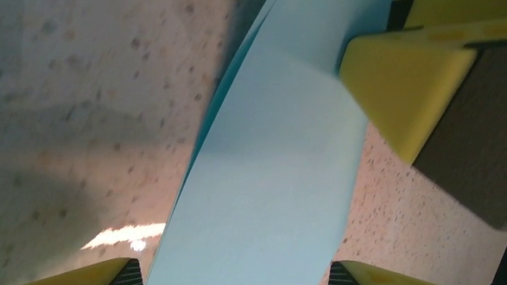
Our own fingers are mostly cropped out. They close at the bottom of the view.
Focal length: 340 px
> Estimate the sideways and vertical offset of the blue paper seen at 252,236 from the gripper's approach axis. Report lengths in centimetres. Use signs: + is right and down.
(1, 3)
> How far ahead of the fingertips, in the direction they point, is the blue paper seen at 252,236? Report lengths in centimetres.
5
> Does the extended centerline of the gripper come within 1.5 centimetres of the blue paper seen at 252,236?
no
